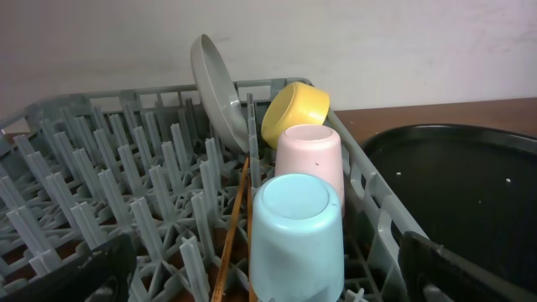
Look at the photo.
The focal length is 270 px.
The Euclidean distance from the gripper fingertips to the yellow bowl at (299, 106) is 0.285 m.
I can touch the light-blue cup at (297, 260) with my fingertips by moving 0.018 m to the right, 0.057 m down and 0.046 m forward.
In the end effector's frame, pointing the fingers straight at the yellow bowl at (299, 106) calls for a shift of 0.040 m to the right and 0.033 m down.
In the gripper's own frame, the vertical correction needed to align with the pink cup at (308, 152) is 0.030 m down.
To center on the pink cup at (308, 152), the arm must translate right.
